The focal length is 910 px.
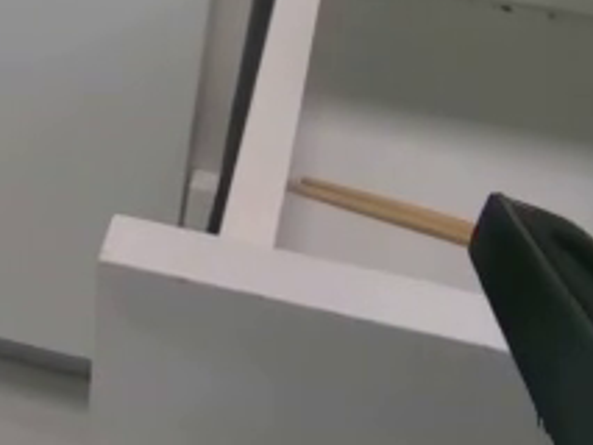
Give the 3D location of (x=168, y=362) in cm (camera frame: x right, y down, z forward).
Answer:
(-3.5, 3.9, 24.5)

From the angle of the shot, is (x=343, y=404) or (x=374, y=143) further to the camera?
(x=374, y=143)

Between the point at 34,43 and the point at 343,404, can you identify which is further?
the point at 34,43

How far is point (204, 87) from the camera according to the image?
19.05 inches

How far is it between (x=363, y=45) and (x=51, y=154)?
0.202 metres

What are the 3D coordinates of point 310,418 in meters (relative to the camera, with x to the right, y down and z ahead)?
(0.003, 0.054, 0.255)

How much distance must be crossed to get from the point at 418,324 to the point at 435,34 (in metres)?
0.404

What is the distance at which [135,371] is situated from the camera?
24.9 cm

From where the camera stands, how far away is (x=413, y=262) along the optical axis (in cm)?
47.4

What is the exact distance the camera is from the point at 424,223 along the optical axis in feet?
1.596

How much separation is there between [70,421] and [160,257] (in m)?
0.497

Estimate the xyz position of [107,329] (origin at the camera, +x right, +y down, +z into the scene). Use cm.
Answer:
(-5.1, 2.9, 23.8)

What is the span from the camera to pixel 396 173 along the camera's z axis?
51.3 cm

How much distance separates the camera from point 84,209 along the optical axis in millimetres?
544

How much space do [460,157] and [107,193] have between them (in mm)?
199

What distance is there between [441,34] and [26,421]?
403 millimetres

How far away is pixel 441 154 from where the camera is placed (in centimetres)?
53.0

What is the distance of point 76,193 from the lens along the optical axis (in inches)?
21.10

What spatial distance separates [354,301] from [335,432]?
50 millimetres

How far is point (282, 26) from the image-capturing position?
0.388 m
